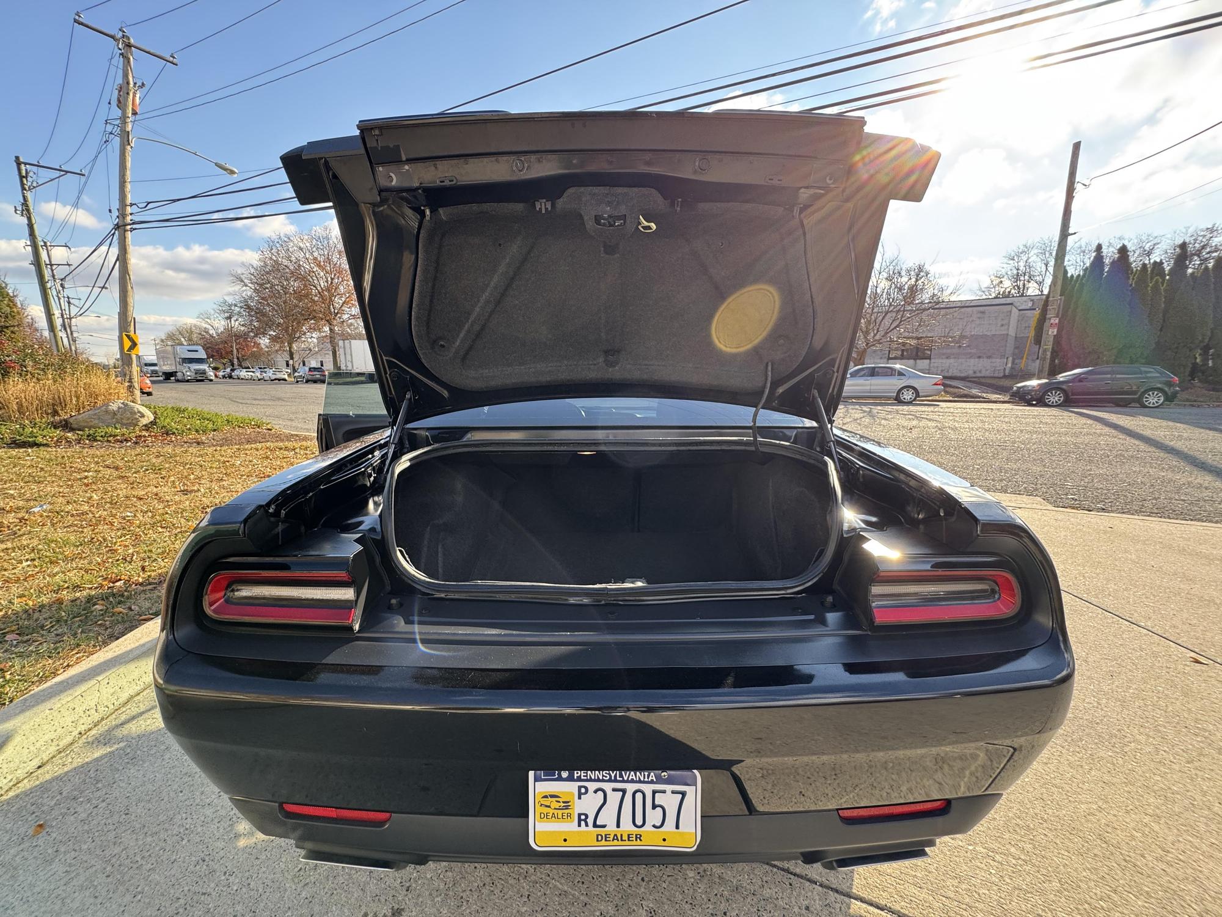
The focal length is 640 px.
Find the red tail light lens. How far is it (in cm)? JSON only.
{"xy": [281, 596], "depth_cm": 126.3}
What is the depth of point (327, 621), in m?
1.239
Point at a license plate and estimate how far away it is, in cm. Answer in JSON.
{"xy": [614, 809], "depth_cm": 116.3}
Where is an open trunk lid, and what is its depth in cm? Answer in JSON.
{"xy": [608, 253], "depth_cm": 176.1}
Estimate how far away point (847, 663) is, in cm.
120.6
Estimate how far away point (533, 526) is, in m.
2.423
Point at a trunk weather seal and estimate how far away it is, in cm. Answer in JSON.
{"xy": [611, 589], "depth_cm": 137.9}
